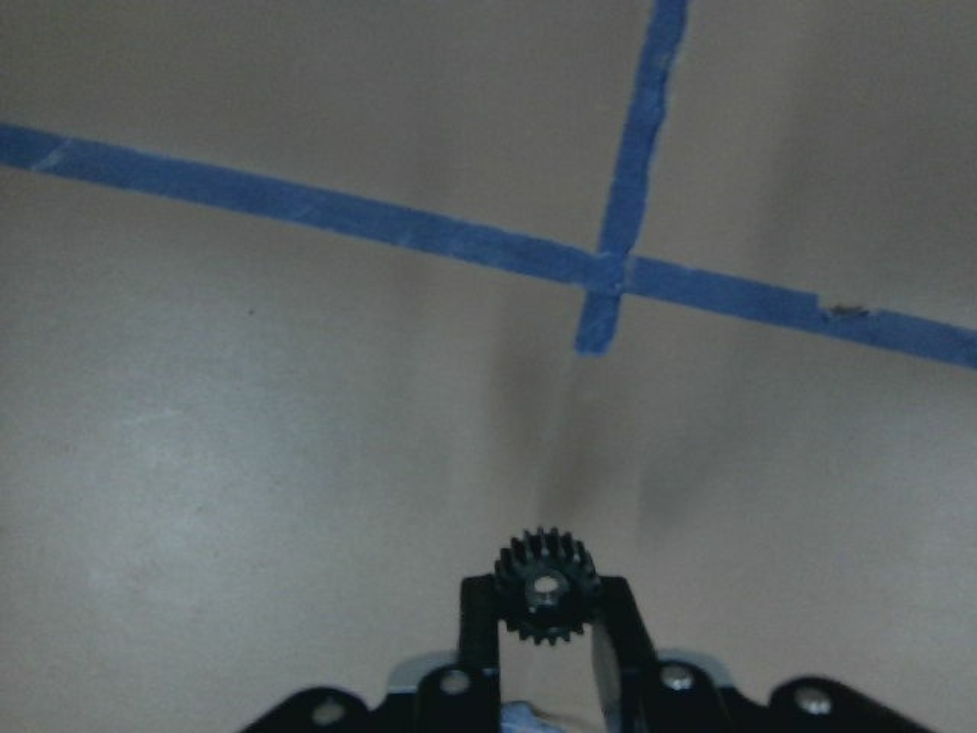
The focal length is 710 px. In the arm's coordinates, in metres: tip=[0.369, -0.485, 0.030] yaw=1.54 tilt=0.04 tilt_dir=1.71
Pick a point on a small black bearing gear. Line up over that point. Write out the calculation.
Small black bearing gear: pixel (538, 561)
Spot straight below the gripper: (543, 622)
Error right in the image ~ -0.002 m
Error up in the image ~ 0.019 m
Image right, in the arm's axes = (cos(yaw), sin(yaw)) = (cos(1.54), sin(1.54)) = (0.031, 1.000)
Image up, in the arm's axes = (-sin(yaw), cos(yaw)) = (-1.000, 0.031)
Move = error right * image right + error up * image up = -0.002 * (0.031, 1.000) + 0.019 * (-1.000, 0.031) = (-0.019, -0.001) m
Target = tip + move = (0.369, -0.485) + (-0.019, -0.001) = (0.350, -0.486) m
Distance to move = sqrt((-0.019)**2 + (-0.001)**2) = 0.019 m
Lined up already (within 0.02 m)? 0.019 < 0.02, so yes
